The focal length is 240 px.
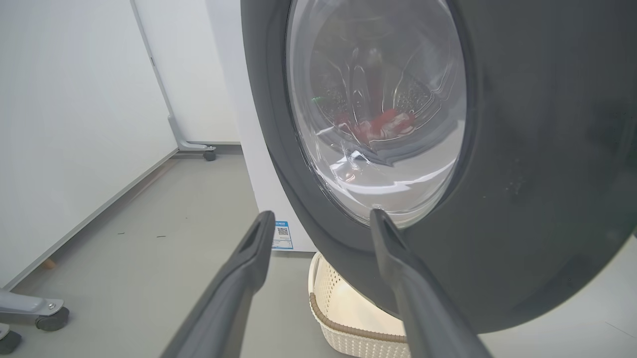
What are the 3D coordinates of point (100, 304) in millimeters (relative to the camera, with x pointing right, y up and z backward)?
(-521, -303, -563)

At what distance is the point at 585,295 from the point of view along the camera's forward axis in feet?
1.675

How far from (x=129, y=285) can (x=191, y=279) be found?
0.524 ft

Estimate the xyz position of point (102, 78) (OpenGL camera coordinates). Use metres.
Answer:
(-0.703, 0.327, -0.763)

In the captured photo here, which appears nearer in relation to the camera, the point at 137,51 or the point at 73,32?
the point at 73,32

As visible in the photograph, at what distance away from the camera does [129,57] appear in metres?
0.854

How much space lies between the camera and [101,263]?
0.677 metres

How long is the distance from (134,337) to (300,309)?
13.80 inches

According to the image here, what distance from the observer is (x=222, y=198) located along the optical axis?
0.909m

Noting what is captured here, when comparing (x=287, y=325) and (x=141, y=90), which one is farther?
(x=141, y=90)

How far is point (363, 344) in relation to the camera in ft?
1.168

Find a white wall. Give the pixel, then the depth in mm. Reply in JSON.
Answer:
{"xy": [60, 125], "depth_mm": 651}

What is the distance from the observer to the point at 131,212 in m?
0.871

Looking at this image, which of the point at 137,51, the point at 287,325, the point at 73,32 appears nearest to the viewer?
the point at 287,325

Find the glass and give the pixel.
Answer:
(383, 125)

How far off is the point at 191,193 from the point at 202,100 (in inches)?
15.57

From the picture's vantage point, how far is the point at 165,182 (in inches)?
40.82

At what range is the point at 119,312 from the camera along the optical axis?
545mm

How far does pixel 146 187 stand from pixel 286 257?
2.470ft
